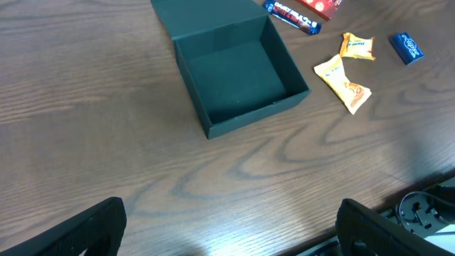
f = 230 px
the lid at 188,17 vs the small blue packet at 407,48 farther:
The small blue packet.
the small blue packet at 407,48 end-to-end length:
3.1 inches.
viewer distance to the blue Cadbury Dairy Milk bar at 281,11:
21.0 inches.
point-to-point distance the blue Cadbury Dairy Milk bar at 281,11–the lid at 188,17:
8.9 inches.
